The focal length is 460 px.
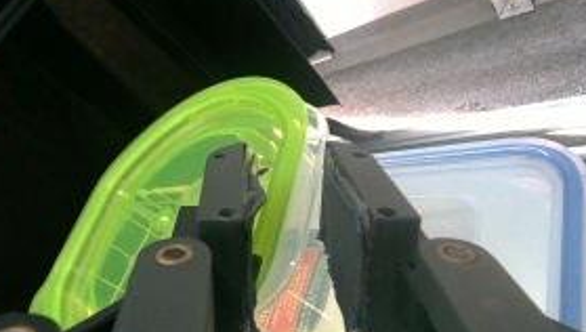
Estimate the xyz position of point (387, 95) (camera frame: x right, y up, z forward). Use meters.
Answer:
(0.328, 0.250, 1.649)

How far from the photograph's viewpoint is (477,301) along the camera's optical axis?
6.3 centimetres

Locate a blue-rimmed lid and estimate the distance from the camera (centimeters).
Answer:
[496,219], 14.8 centimeters

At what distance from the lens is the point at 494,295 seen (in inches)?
2.55

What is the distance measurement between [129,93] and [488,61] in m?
1.113

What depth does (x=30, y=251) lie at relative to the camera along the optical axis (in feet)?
3.573

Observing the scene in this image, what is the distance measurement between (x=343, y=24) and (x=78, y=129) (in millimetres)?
1168

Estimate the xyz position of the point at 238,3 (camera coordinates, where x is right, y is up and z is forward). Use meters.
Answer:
(-0.163, 0.481, 1.327)

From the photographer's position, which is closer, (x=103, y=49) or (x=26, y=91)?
(x=26, y=91)

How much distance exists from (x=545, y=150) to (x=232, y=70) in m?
1.468

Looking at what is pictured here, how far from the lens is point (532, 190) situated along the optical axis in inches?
5.78

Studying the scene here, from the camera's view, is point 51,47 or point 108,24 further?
point 108,24

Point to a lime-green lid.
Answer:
[171, 164]

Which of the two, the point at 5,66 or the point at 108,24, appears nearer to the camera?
the point at 5,66

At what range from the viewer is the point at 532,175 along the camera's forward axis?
0.490 feet

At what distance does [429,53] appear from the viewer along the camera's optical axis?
1641mm

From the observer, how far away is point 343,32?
1.942m

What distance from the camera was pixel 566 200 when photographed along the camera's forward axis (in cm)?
14.0

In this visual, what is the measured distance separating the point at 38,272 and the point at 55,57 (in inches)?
22.29
